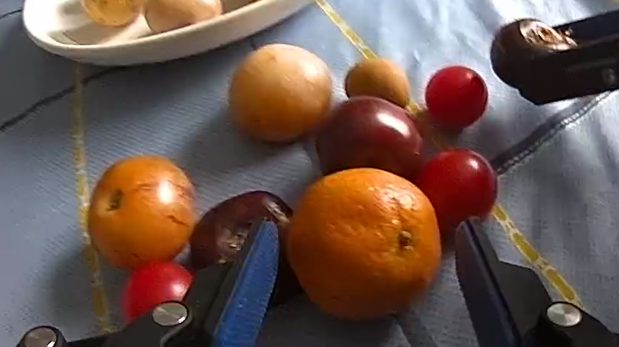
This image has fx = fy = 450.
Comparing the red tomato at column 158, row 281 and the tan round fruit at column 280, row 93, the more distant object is the tan round fruit.
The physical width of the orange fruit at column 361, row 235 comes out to 4.5 centimetres.
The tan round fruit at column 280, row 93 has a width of 4.3 centimetres.
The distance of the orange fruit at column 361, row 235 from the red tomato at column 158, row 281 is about 6.8 centimetres.
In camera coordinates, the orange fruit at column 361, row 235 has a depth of 11.8 centimetres.
